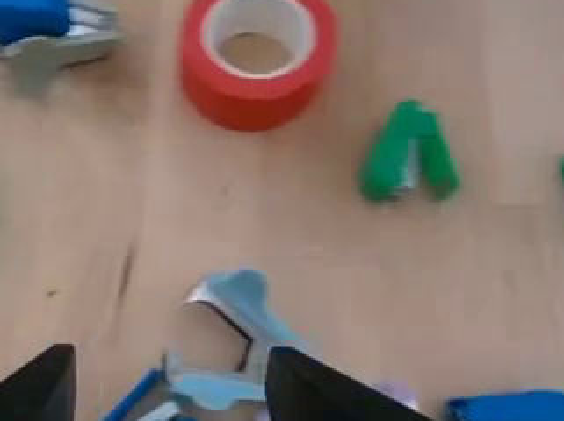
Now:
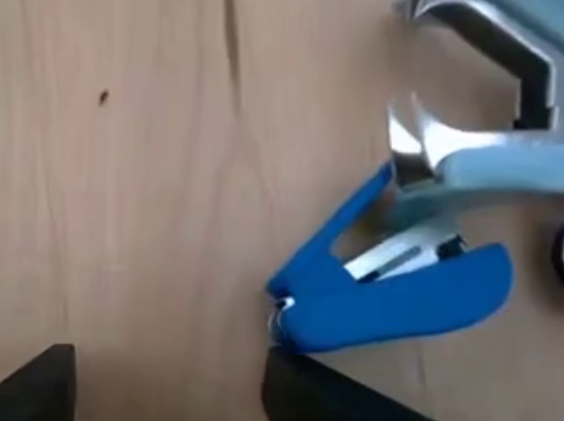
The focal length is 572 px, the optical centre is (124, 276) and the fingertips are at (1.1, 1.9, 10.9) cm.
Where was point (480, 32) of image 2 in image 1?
[224, 316]
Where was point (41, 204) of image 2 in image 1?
[7, 339]
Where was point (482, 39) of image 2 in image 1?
[227, 319]
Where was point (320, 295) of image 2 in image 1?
out of view
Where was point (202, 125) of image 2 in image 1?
[97, 321]
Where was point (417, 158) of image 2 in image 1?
[161, 373]
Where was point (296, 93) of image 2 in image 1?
[148, 317]
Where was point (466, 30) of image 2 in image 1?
[220, 313]
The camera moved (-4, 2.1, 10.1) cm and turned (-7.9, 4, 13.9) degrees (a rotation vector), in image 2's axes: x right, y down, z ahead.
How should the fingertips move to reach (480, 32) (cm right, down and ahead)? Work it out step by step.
In image 1: (224, 316)
Lens distortion: small
Corrected for the turn = (224, 316) rotated by (7.9, -4, -13.9) degrees = (181, 218)
Parallax in x = 181 - 480 = -299 px
Pixels from centre = 181 - 124 = 57 px
Depth = (focal length * move right - pixels from centre * move ahead) / parallax = (572 * (-4) - 57 * 10.1) / (-299) = (-2288 - 575.7) / (-299) = -2863.7 / (-299) = 9.6 cm
Right of the camera ~ 6.1 cm
Down from the camera ~ -4.2 cm
Offset = (right, down, depth) - fingertips = (6.1, -4.2, 9.6) - (1.1, 1.9, 10.9) = (5.0, -6.1, -1.3) cm
Between the fingers? no
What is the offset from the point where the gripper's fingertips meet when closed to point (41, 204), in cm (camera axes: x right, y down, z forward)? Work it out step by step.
In image 1: (7, 339)
Lens distortion: small
Corrected for the turn = (7, 339) rotated by (7.9, -4, -13.9) degrees = (-24, 292)
Parallax in y = 292 - 204 = 88 px
Pixels from centre = 292 - 276 = 16 px
Depth = (focal length * move down - pixels from centre * move ahead) / parallax = (572 * 2.1 - 16 * 10.1) / 88 = (1201.2 - 161.6) / 88 = 1039.6 / 88 = 11.8 cm
Right of the camera = (x - centre x) * depth / focal length = (41 - 124) * 11.8 / 572 = -1.7 cm
Down from the camera = (y - centre y) * depth / focal length = (204 - 276) * 11.8 / 572 = -1.5 cm
Offset = (right, down, depth) - fingertips = (-1.7, -1.5, 11.8) - (1.1, 1.9, 10.9) = (-2.8, -3.4, 0.9) cm
Between the fingers? no
